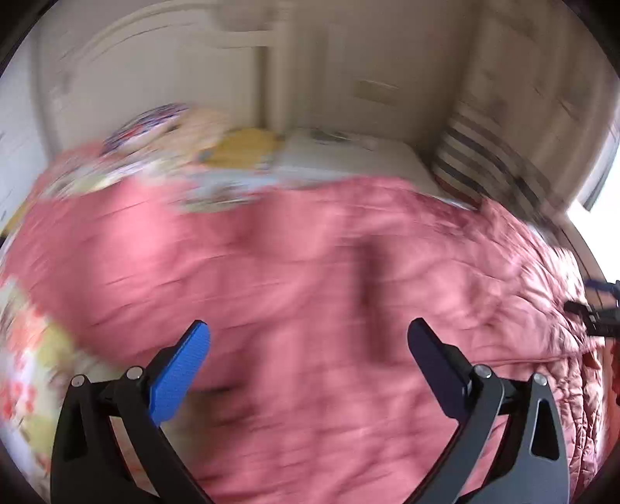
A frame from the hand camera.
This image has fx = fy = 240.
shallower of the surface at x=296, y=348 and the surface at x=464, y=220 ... surface at x=296, y=348
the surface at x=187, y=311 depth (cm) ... 17
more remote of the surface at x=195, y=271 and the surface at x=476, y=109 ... surface at x=476, y=109
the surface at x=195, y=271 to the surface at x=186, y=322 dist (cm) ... 5
